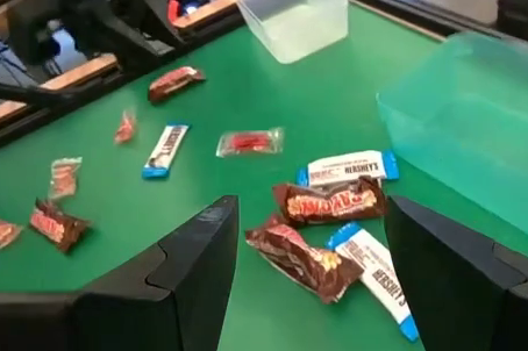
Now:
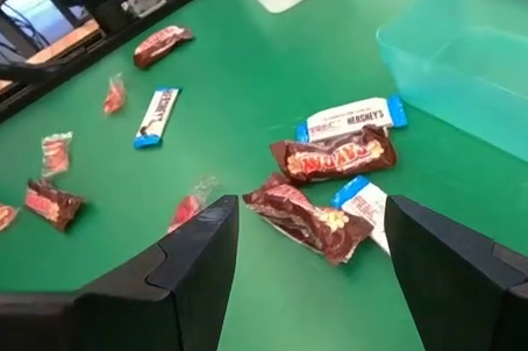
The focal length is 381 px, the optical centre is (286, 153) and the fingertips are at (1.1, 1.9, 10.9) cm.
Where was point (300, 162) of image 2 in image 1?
[299, 204]
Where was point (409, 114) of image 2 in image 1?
[402, 169]
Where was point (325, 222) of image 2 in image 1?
[320, 262]
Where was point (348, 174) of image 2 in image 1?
[343, 220]
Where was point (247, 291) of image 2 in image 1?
[241, 321]
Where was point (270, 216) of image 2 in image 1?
[268, 253]
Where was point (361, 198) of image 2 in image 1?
[353, 242]
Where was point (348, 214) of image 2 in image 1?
[341, 256]
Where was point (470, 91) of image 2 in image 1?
[458, 153]
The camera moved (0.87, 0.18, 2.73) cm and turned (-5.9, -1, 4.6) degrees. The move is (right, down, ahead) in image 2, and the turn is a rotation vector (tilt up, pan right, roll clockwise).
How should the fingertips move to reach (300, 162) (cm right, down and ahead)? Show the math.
Same point in image 1: (299, 204)
Lens distortion: small
Corrected for the turn = (299, 204) rotated by (5.9, 1, -4.6) degrees = (308, 163)
Shift in x = 308 - 300 = 8 px, too small to triangulate
Depth by eye: about 29.5 cm
Right of the camera = (x - centre x) * depth / focal length = (300 - 286) * 29.5 / 381 = 1.1 cm
Down from the camera = (y - centre y) * depth / focal length = (162 - 153) * 29.5 / 381 = 0.7 cm
From the fingertips = (right, down, depth) - fingertips = (1.1, 0.7, 29.5) - (1.1, 1.9, 10.9) = (0.0, -1.2, 18.6) cm
Would closing now pinch that exact spot? no
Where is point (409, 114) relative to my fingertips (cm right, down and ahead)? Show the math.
Same point in image 1: (402, 169)
Lens distortion: small
Corrected for the turn = (402, 169) rotated by (5.9, 1, -4.6) degrees = (409, 120)
Shift in y = 120 - 114 = 6 px, too small to triangulate
Depth by eye: about 31.9 cm
Right of the camera = (x - centre x) * depth / focal length = (409 - 286) * 31.9 / 381 = 10.3 cm
Down from the camera = (y - centre y) * depth / focal length = (114 - 153) * 31.9 / 381 = -3.3 cm
From the fingertips = (right, down, depth) - fingertips = (10.3, -3.3, 31.9) - (1.1, 1.9, 10.9) = (9.2, -5.2, 21.0) cm
Would closing now pinch that exact spot? no
